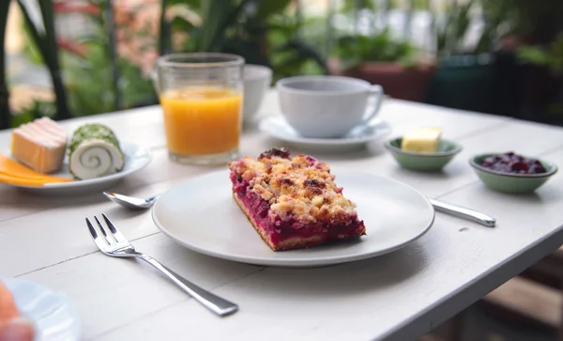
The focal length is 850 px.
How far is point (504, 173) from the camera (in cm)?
72.0
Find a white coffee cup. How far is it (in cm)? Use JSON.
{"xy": [327, 104], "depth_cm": 85.8}
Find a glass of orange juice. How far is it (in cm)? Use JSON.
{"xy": [201, 106], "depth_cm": 81.1}
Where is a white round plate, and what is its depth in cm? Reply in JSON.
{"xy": [239, 240], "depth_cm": 61.1}
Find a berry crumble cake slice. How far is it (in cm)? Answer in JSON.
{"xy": [293, 200], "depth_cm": 60.5}
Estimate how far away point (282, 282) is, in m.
0.583
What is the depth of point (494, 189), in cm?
73.5
